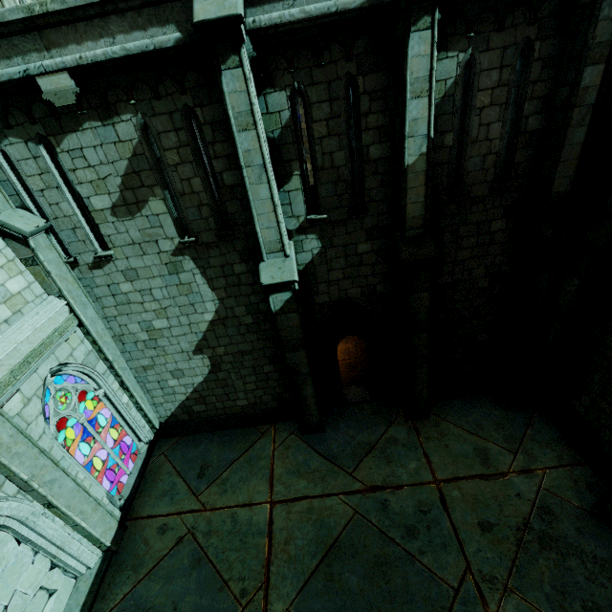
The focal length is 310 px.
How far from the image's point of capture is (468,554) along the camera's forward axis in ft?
21.3

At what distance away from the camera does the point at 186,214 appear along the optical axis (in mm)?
6941

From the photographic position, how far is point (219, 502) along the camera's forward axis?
26.8 ft

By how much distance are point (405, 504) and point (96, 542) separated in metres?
7.46

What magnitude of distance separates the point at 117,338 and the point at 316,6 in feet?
28.7

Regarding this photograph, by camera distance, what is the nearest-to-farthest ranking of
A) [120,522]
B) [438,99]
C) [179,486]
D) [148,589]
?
[438,99]
[148,589]
[120,522]
[179,486]

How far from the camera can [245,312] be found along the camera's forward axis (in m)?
8.28

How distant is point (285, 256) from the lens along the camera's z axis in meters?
7.08

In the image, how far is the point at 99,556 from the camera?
741cm

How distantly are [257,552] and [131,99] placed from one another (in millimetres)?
9901

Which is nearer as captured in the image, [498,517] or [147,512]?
[498,517]

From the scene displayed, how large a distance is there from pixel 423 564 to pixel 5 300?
404 inches

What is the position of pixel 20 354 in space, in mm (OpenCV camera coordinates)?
(-5684, 962, 6094)

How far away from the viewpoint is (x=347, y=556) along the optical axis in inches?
267

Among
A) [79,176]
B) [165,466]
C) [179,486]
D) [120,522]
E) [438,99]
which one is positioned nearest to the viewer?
[438,99]

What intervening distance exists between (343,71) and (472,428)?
9373 millimetres

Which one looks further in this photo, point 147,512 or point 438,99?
point 147,512

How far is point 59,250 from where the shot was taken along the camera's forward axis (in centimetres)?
729

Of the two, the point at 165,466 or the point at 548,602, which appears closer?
the point at 548,602

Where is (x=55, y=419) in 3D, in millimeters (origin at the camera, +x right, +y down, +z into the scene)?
(-5733, 2598, 7016)

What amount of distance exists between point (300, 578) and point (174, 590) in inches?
111

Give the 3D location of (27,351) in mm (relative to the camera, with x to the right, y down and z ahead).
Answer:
(-5683, 926, 6238)

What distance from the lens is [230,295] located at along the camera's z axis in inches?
316
